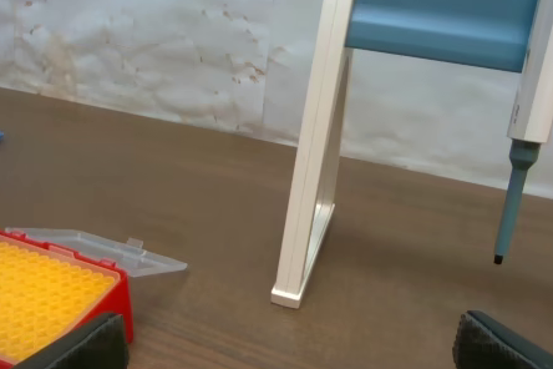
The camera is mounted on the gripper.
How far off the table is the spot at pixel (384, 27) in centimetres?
roughly 22.4 cm

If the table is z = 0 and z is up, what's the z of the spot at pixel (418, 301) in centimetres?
roughly 0.0 cm

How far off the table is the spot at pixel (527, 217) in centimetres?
roughly 0.0 cm

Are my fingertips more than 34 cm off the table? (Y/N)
N

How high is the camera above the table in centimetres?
roughly 25.6 cm

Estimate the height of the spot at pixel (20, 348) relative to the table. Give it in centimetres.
roughly 6.0 cm

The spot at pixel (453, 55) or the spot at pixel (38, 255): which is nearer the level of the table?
the spot at pixel (38, 255)

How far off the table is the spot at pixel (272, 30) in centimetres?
roughly 16.7 cm

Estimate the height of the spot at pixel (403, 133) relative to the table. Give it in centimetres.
roughly 5.0 cm

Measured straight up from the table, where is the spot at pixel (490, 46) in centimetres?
roughly 22.2 cm

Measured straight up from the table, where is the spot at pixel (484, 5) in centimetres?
roughly 24.5 cm

